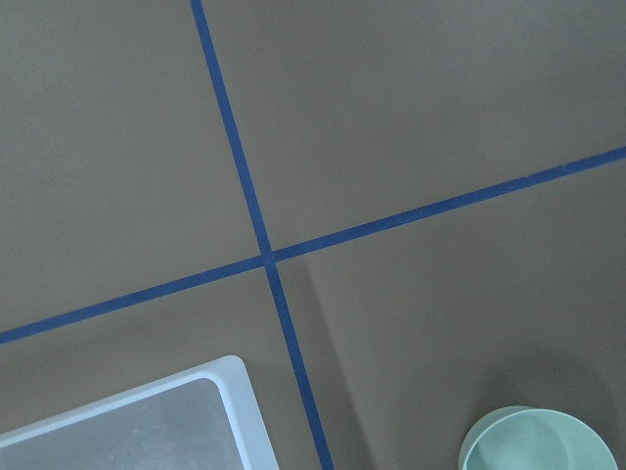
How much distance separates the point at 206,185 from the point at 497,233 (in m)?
0.253

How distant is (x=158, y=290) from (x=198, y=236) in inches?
2.27

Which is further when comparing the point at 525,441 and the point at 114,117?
the point at 114,117

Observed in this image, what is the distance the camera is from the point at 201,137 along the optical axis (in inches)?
15.71

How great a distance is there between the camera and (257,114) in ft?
1.306

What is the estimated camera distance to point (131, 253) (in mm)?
398

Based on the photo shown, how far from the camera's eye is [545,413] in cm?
37.0

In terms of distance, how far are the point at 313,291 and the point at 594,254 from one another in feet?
0.784

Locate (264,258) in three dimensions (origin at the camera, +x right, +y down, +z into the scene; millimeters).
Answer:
(-42, 18, 393)

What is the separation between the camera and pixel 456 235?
0.388m

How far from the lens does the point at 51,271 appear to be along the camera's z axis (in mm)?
400

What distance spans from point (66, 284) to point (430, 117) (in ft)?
1.147

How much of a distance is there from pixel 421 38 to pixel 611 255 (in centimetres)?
24.5

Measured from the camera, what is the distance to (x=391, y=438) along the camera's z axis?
0.384 meters

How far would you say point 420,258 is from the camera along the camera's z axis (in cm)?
38.8

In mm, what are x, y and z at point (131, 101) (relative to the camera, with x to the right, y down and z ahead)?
(-161, -121, 402)

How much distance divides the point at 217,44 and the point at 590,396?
0.438m

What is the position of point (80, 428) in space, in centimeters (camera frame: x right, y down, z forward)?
(-20.1, 16.5, 39.2)

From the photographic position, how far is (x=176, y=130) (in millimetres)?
400
